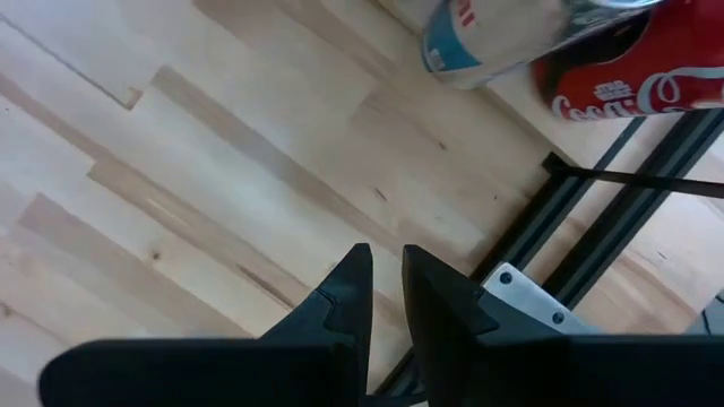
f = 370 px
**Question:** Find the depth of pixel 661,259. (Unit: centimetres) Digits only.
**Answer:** 29.7

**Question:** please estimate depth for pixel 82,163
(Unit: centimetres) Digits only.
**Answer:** 26.2

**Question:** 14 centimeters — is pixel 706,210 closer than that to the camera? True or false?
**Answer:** False.

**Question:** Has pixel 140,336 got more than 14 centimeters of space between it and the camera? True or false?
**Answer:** True.

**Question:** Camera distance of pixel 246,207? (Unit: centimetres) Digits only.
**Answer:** 27.4

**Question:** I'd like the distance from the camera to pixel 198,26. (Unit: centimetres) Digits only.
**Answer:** 25.4

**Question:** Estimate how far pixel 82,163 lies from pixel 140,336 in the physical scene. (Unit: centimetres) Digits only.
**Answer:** 13.8

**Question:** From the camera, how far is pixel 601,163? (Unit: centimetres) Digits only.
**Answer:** 24.5

